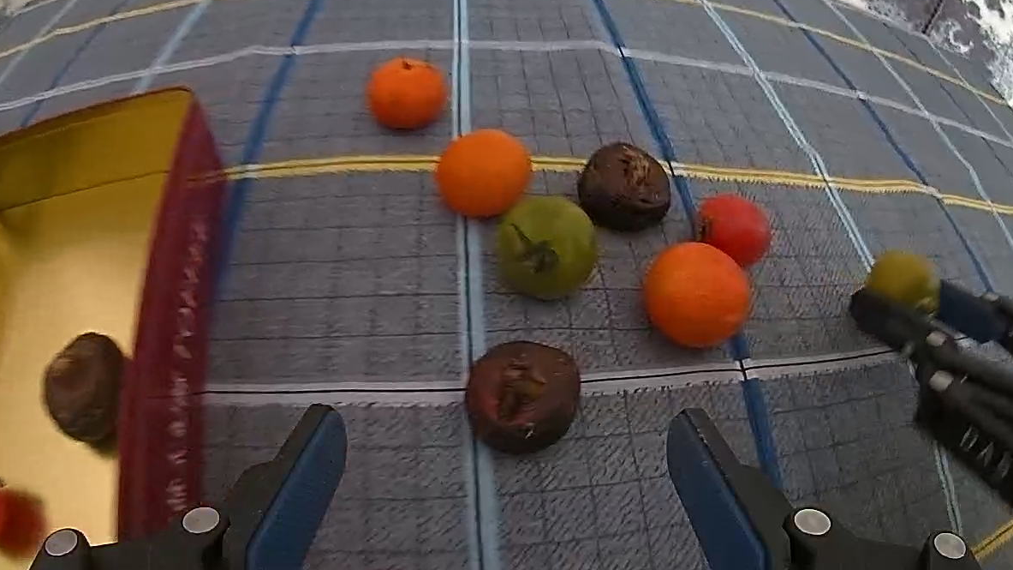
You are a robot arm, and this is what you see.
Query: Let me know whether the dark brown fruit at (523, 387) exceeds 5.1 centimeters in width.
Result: no
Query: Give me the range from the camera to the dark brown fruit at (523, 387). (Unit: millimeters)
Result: About 152 millimeters from the camera.
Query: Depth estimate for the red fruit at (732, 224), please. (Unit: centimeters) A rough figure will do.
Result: About 20 centimeters.
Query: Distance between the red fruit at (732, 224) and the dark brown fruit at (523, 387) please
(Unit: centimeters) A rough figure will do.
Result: Roughly 11 centimeters in a straight line.
